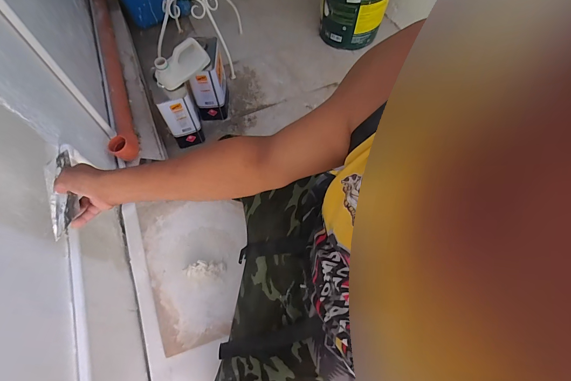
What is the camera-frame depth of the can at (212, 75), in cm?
110.7
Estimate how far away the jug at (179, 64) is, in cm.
93.0
